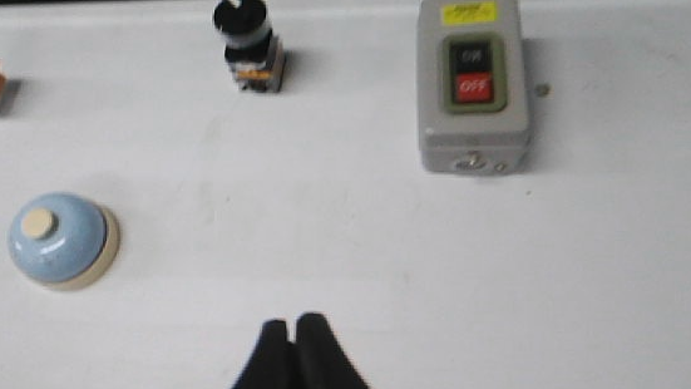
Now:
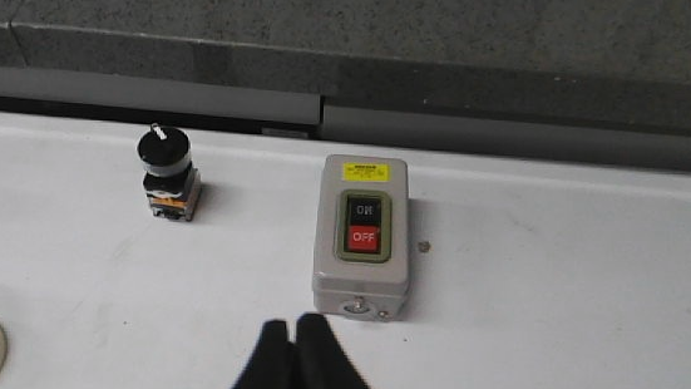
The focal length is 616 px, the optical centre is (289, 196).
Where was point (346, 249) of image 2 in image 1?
[454, 101]
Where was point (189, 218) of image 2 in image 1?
[277, 89]
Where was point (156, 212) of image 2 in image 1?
[241, 87]
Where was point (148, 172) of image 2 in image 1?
[228, 44]
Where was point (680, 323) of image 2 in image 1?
out of view
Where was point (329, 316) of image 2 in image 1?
[438, 176]
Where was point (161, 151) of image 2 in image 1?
[238, 19]
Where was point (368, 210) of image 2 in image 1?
[475, 55]
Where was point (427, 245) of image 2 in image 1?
[545, 88]
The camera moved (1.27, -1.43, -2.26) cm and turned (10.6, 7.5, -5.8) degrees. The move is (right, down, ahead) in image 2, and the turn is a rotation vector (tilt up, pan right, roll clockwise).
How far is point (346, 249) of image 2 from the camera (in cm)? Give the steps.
In image 1: (454, 101)
Lens distortion: small
With the camera's turn undone = (454, 101) rotated by (-10.6, -7.5, 5.8) degrees = (372, 229)
Parallax in x = 372 - 346 = 26 px
Pixels from centre = 372 - 289 = 83 px
Depth = (focal length × move right - pixels from centre × move ahead) / parallax = (616 × 1.27 - 83 × (-2.26)) / 26 = (782.32 - (-187.58)) / 26 = 969.9 / 26 = 37.3 cm
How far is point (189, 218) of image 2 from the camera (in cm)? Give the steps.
In image 1: (277, 89)
Lens distortion: small
With the camera's turn undone = (277, 89) rotated by (-10.6, -7.5, 5.8) degrees = (201, 199)
Parallax in y = 199 - 218 = -19 px
Pixels from centre = 199 - 196 = 3 px
Depth = (focal length × move down - pixels from centre × move ahead) / parallax = (616 × (-1.43) - 3 × (-2.26)) / (-19) = (-880.88 - (-6.78)) / (-19) = -874.1 / (-19) = 46.0 cm
